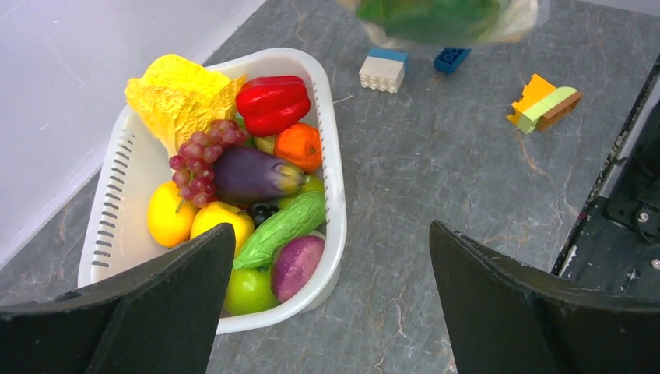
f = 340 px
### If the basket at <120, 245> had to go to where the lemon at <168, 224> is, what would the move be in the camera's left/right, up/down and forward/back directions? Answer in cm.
4.4cm to the right / 2.2cm up / 2.6cm forward

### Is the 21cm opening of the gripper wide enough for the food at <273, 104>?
Yes

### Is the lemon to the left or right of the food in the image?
Left

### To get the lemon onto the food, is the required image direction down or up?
Up

